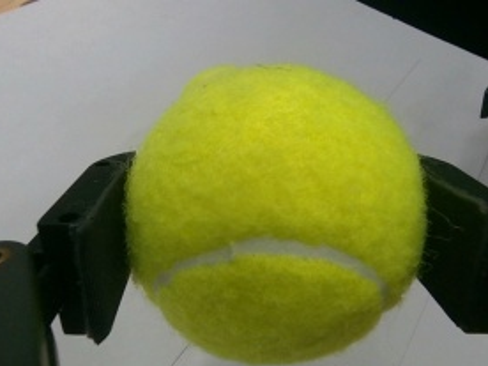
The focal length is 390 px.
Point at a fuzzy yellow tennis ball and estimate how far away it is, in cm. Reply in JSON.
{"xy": [274, 209], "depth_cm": 6.8}
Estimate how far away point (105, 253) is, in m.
0.084
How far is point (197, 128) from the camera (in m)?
0.074
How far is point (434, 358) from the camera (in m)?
0.203
